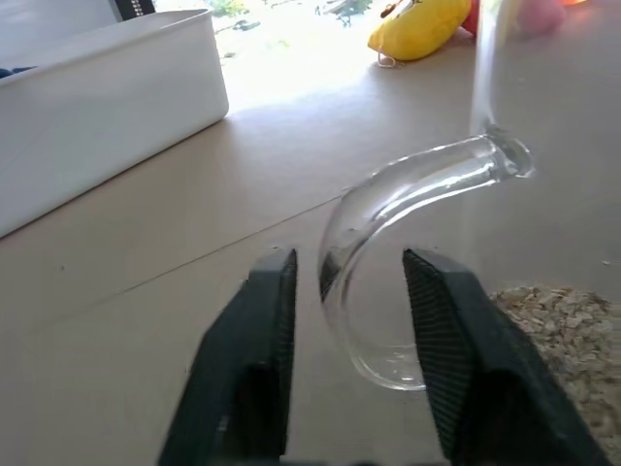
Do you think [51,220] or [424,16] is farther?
[424,16]

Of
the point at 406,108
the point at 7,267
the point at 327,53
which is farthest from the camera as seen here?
the point at 327,53

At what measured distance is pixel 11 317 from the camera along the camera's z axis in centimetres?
19.6

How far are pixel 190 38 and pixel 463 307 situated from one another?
1.065ft

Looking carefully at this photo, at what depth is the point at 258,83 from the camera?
1.464 feet

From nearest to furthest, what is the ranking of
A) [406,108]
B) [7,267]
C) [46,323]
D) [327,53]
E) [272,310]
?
[272,310] < [46,323] < [7,267] < [406,108] < [327,53]

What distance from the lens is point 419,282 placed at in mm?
90

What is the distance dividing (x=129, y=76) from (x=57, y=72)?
0.05m

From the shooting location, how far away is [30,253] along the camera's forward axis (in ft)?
0.81

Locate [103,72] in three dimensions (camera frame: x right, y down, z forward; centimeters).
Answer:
(-14.7, -11.4, 26.7)

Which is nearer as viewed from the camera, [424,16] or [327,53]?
[424,16]

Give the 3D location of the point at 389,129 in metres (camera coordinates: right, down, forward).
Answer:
(0.060, -0.080, 0.294)

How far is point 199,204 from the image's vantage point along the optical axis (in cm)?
25.8

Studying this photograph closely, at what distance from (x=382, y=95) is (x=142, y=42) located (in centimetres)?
20.5

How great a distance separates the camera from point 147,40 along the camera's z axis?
0.28 meters

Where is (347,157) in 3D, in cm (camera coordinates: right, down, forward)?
(2.6, -5.4, 26.9)

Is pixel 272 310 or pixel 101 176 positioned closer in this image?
pixel 272 310

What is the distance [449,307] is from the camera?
0.07m

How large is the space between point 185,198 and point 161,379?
0.15 metres

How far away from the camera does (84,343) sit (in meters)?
0.17

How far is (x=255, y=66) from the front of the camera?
50.8cm

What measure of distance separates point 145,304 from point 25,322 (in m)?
0.07

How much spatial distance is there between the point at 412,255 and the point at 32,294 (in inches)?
8.44
